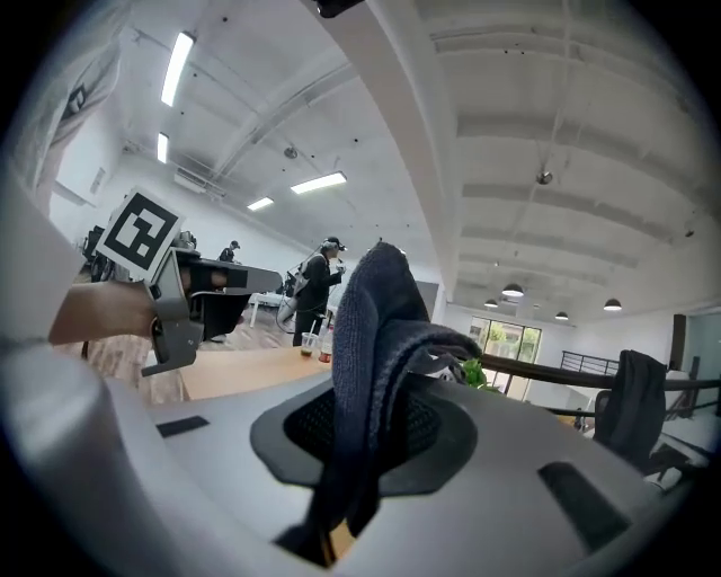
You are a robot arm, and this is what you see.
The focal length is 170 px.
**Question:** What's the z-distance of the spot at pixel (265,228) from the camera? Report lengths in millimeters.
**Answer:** 5033

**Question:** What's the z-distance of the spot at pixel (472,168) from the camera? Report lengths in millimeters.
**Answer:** 2174

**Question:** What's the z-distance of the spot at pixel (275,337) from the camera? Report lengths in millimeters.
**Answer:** 3158

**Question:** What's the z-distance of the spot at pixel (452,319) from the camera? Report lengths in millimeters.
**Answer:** 5980

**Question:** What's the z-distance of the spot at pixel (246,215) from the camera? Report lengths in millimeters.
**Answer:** 4439

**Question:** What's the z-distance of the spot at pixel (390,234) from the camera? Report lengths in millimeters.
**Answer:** 5365

